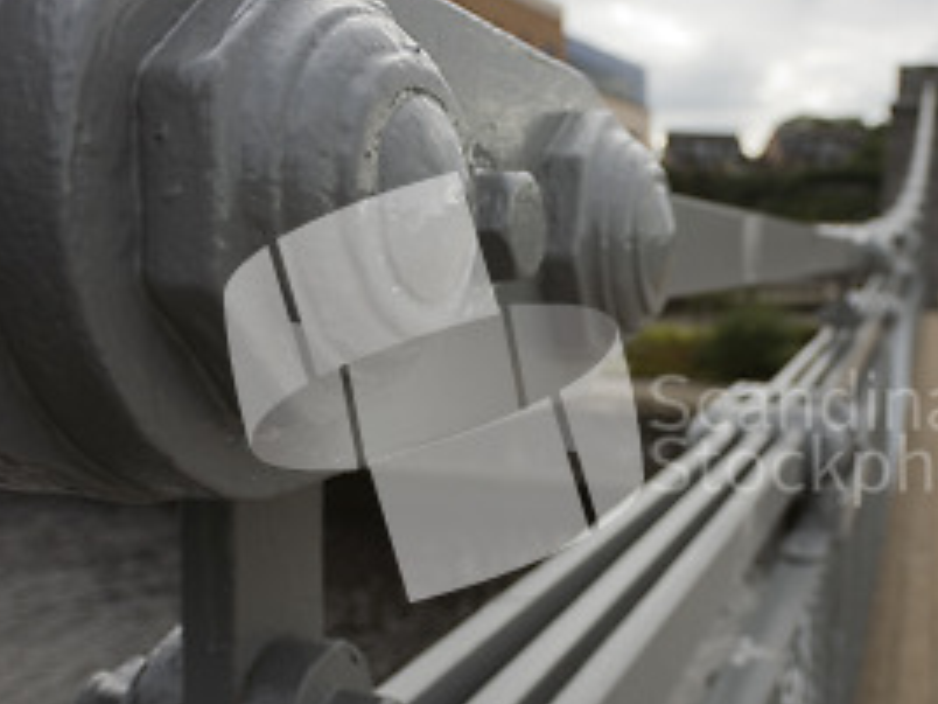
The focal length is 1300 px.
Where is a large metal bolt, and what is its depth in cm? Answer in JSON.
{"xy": [607, 218], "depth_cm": 89.8}
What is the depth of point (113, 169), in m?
0.572
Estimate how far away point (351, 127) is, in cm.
61.7
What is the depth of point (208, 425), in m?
0.621
